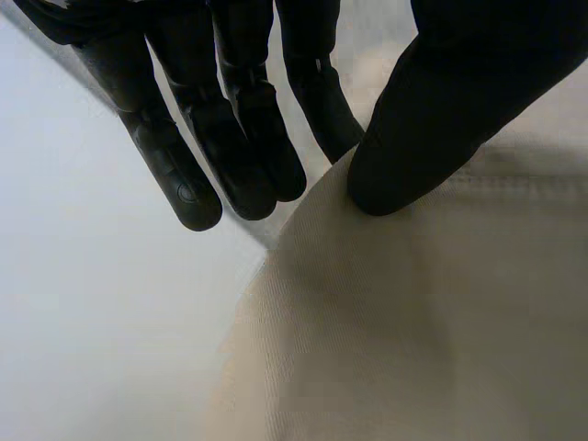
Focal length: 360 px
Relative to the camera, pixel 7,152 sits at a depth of 53 centimeters.
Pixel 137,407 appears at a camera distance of 55 centimeters.
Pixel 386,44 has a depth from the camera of 46 centimeters.
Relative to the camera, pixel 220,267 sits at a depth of 50 centimeters.
